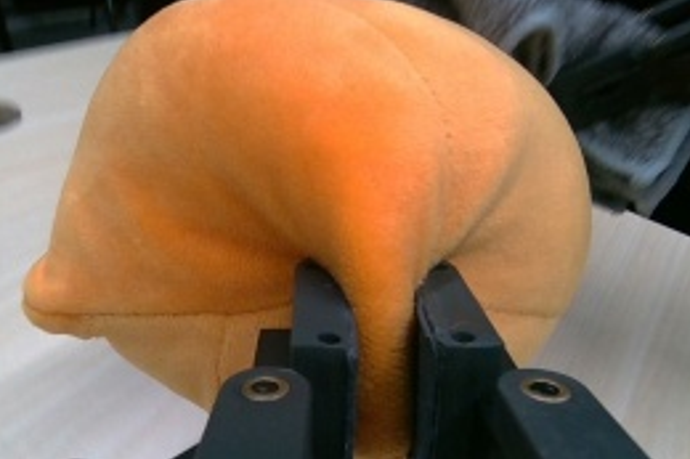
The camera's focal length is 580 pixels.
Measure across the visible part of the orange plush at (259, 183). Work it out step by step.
Physical span ~ 10.8 cm
Edges: (91, 108), (555, 317)
Apparent span = sqrt((555 - 91)**2 + (317 - 108)**2) = 509 px
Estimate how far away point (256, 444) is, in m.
0.063
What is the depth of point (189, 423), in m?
0.216
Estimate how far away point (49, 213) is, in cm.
30.3
